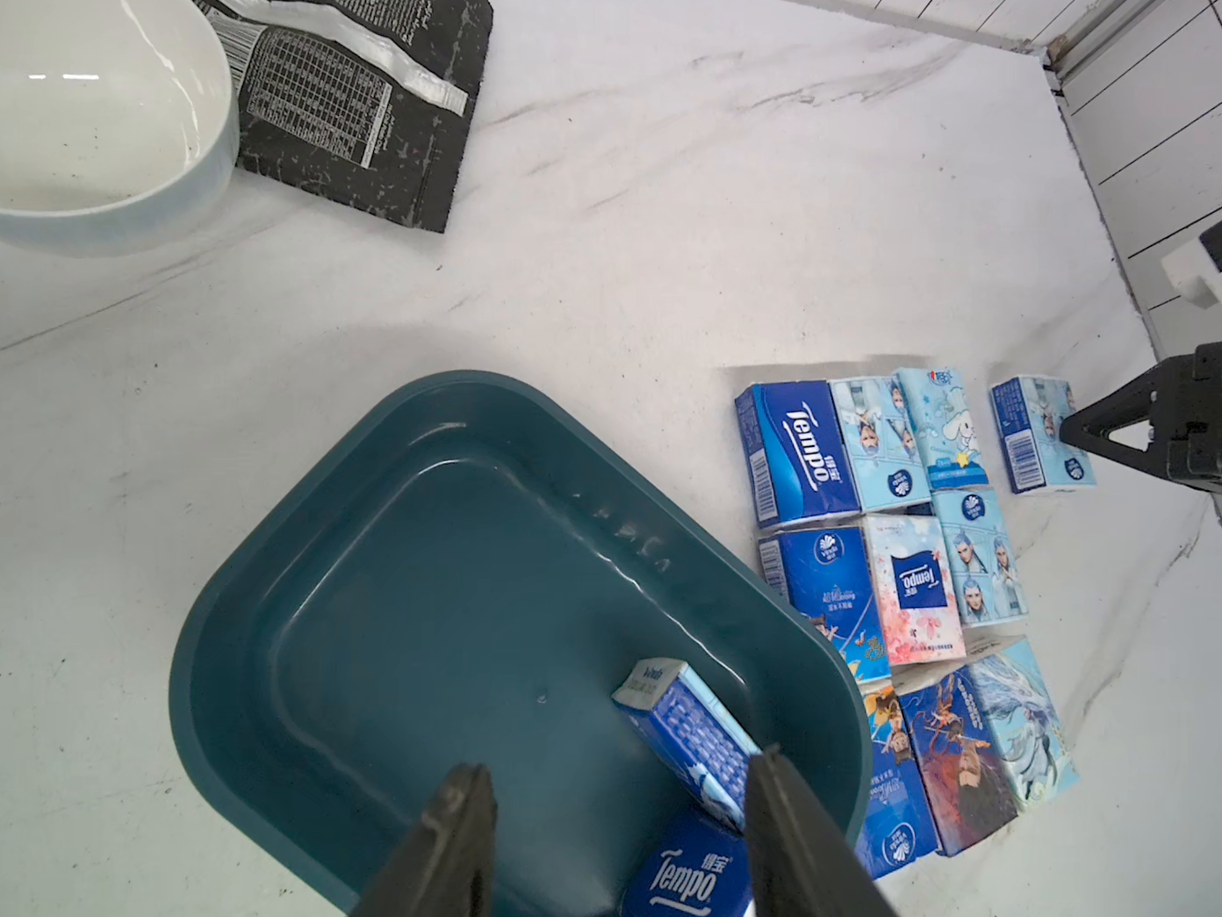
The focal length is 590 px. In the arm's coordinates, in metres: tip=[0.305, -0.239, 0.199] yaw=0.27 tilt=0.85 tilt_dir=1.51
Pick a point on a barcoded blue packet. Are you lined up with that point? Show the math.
Barcoded blue packet: pixel (689, 912)
Spot straight below the gripper: (458, 704)
Error right in the picture ≈ 0.081 m
Error up in the picture ≈ -0.064 m
Picture right, in the arm's axes = (cos(yaw), sin(yaw)) = (cos(0.27), sin(0.27)) = (0.964, 0.267)
Picture up, in the arm's axes = (-sin(yaw), cos(yaw)) = (-0.267, 0.964)
Move = error right × picture right + error up × picture up = 0.081 × (0.964, 0.267) + (-0.064) × (-0.267, 0.964) = (0.095, -0.040) m
Goal = tip + move = (0.305, -0.239) + (0.095, -0.040) = (0.400, -0.279) m
Distance to move = √(0.095² + (-0.040)²) = 0.103 m
Lined up (within 0.02 m)? 0.103 ≥ 0.02, so no
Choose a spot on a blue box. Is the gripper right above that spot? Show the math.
Blue box: pixel (788, 421)
Spot straight below the gripper: (458, 704)
Error right in the picture ≈ 0.161 m
Error up in the picture ≈ 0.132 m
Picture right, in the arm's axes = (cos(yaw), sin(yaw)) = (cos(0.27), sin(0.27)) = (0.964, 0.267)
Picture up, in the arm's axes = (-sin(yaw), cos(yaw)) = (-0.267, 0.964)
Move = error right × picture right + error up × picture up = 0.161 × (0.964, 0.267) + 0.132 × (-0.267, 0.964) = (0.120, 0.170) m
Goal = tip + move = (0.305, -0.239) + (0.120, 0.170) = (0.425, -0.069) m
Distance to move = √(0.120² + 0.170²) = 0.208 m
Lined up (within 0.02 m)? 0.208 ≥ 0.02, so no
